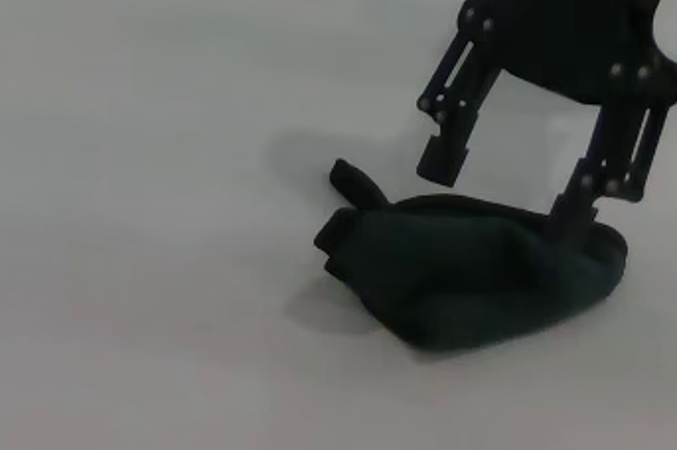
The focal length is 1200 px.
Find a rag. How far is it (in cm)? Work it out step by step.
Position in the image: (464, 271)
Endpoints: (345, 284), (625, 253)
Span in the image = sqrt((625 - 345)^2 + (284 - 253)^2) = 282 px
Real span ≈ 12.4 cm
Distance = focal length * real span / span in the image = 1200 * 12.4 / 282 = 52.8 cm
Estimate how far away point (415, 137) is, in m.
0.62
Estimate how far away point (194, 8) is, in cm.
75.0
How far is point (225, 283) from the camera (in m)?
0.52
